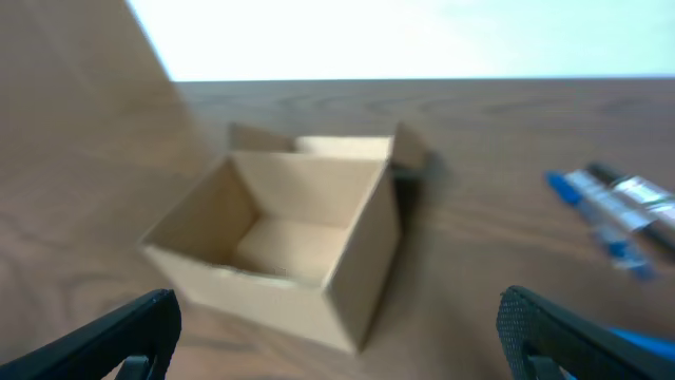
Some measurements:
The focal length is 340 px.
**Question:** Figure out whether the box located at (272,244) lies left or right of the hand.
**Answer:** Left.

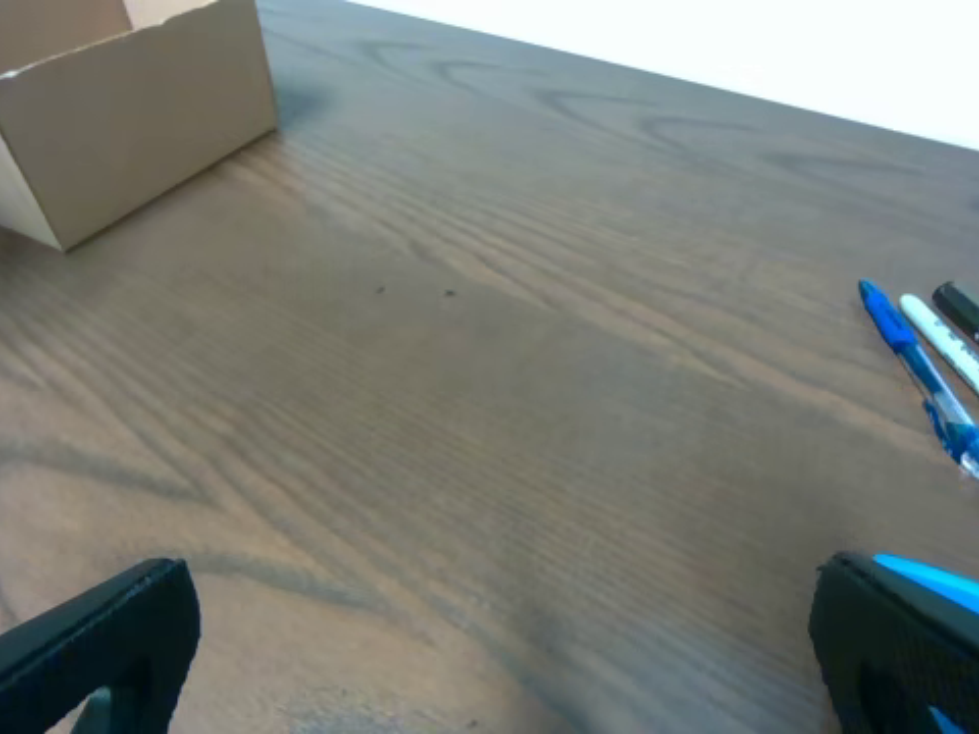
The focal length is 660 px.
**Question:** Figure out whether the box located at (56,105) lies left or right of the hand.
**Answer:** Left.

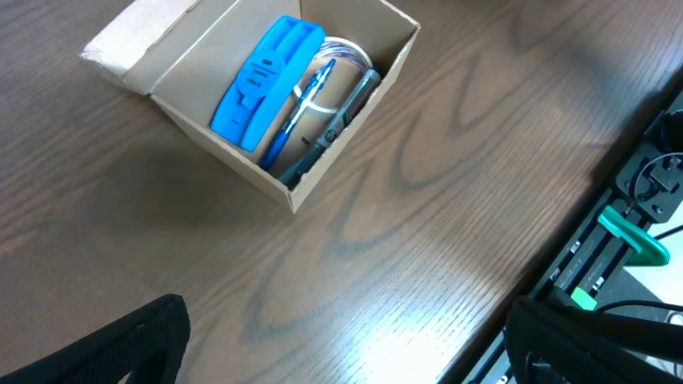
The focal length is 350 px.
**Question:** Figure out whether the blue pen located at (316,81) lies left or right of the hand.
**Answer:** Left.

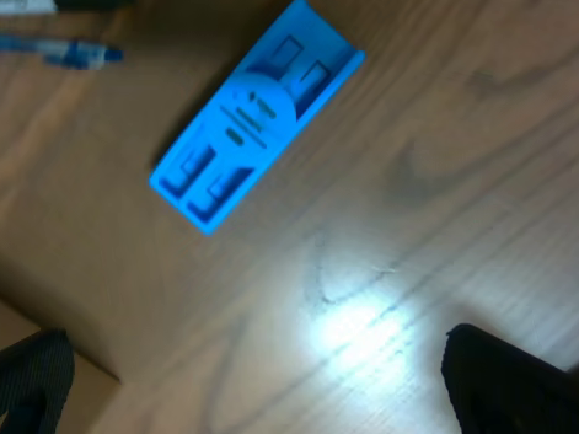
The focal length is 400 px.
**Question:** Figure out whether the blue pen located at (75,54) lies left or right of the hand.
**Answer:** Left.

